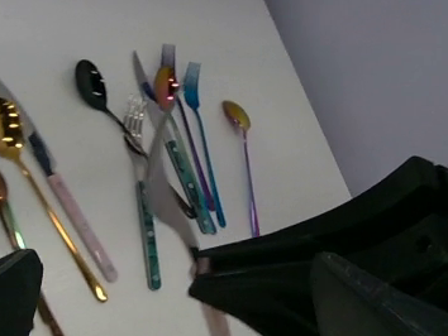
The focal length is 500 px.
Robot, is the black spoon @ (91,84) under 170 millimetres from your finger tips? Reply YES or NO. NO.
